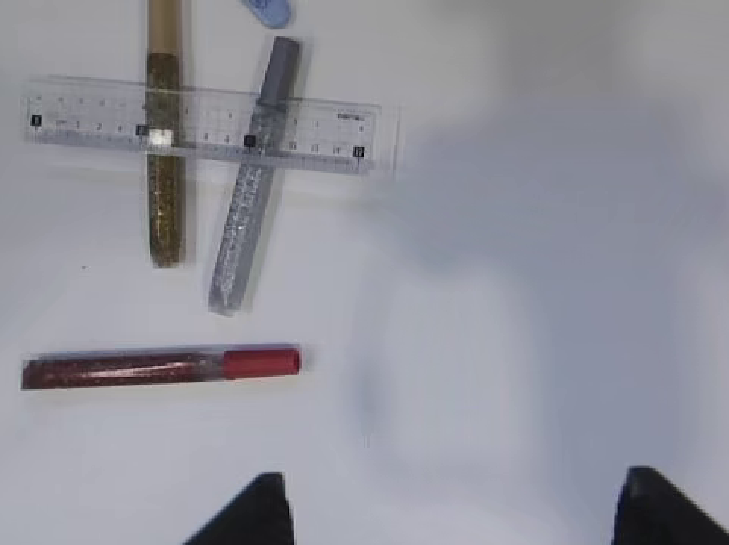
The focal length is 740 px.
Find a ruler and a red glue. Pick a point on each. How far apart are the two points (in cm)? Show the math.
Ruler: pixel (199, 124), depth ~ 35.1 cm
Red glue: pixel (159, 368), depth ~ 34.8 cm
Gap across the image ~ 11.6 cm
Depth gap = 35.1 - 34.8 = 0.3 cm
Distance = sqrt(gap across the image**2 + depth gap**2) = sqrt(11.6**2 + 0.3**2) = 11.6 cm
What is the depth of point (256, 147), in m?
0.347
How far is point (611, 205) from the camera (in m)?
0.347
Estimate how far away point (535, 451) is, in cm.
35.1
